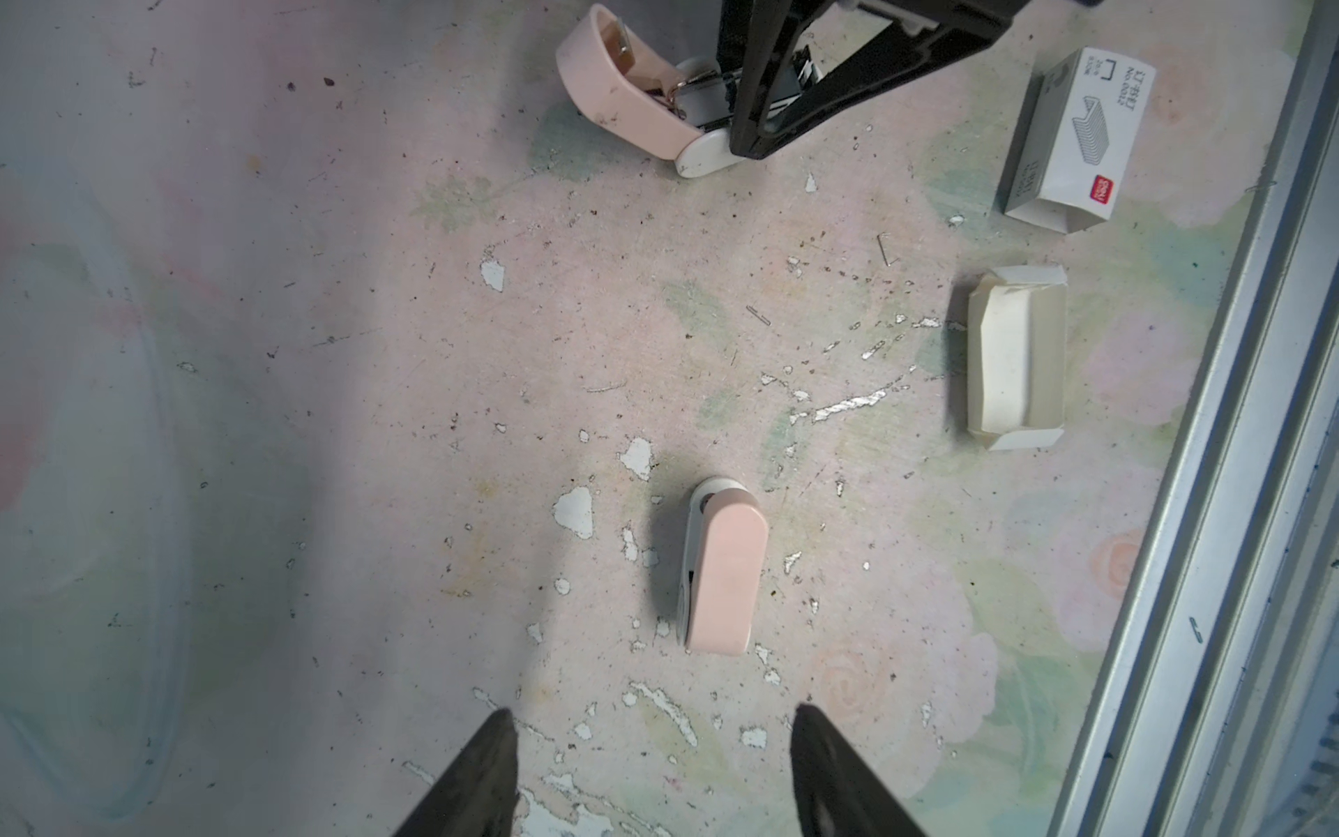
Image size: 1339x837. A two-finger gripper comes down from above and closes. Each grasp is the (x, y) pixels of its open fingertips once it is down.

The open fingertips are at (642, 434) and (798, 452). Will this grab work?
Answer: No

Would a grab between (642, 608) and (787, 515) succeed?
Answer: Yes

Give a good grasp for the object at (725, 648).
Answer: [[658, 550], [770, 561]]

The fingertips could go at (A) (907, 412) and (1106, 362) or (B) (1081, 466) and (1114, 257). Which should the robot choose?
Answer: A

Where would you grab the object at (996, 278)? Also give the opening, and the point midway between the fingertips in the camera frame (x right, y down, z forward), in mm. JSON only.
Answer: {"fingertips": [[937, 363], [1074, 356]], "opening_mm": 58, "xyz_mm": [149, -37, 198]}

